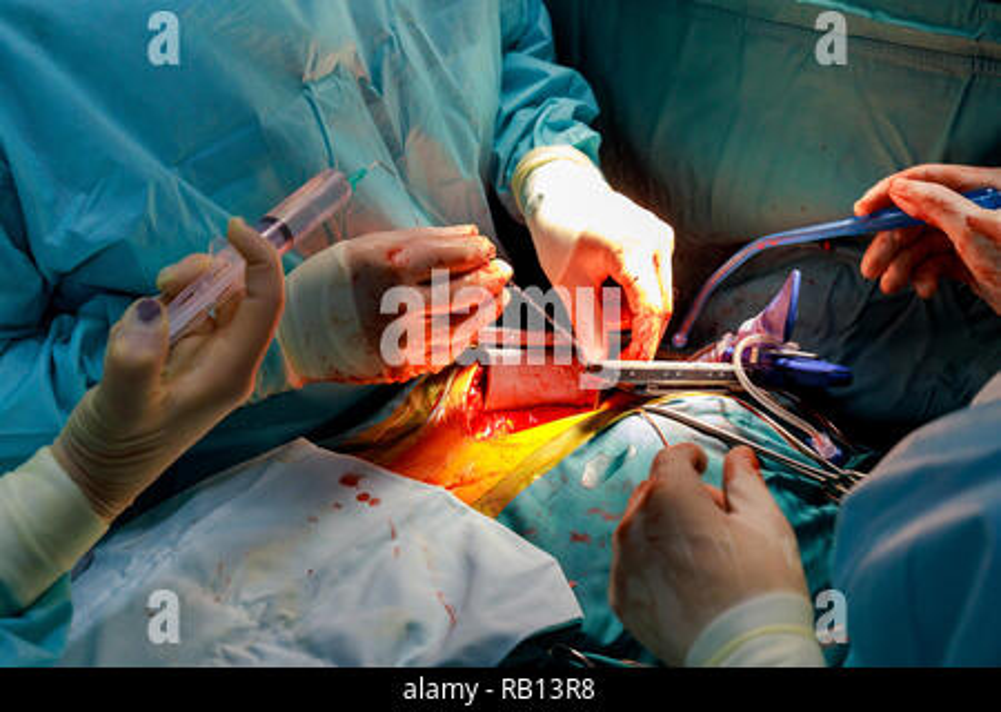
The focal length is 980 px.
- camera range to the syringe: 544 mm
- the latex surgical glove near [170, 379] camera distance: 514 mm
